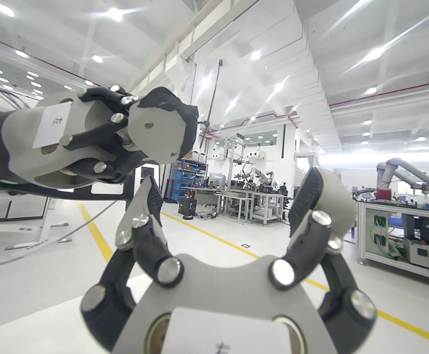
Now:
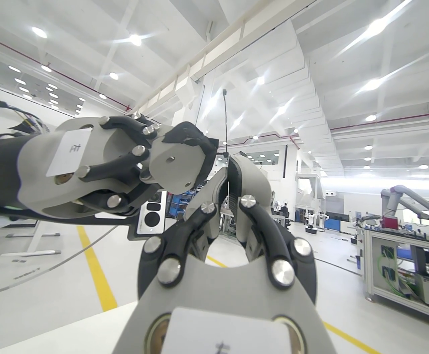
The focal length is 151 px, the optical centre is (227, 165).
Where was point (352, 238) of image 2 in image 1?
hidden
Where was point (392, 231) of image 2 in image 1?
[386, 202]
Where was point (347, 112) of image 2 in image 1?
[347, 86]
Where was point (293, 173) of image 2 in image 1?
[291, 152]
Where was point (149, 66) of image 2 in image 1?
[134, 45]
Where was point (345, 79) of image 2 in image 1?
[345, 49]
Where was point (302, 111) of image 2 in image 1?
[300, 87]
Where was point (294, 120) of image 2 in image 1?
[292, 97]
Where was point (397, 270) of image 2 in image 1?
[388, 236]
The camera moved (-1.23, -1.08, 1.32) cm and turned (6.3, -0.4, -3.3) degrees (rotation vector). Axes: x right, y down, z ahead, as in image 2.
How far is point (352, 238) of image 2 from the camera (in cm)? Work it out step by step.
In image 1: hidden, so can't triangulate
Estimated depth ~ 550.2 cm
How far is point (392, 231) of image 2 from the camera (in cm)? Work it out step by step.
In image 1: (386, 202)
Lens distortion: small
With the camera's turn undone = (386, 202) rotated by (-6.3, 0.4, 3.3) degrees = (391, 230)
Shift in x = 391 - 392 = -1 px, too small to triangulate
Estimated depth ~ 214.3 cm
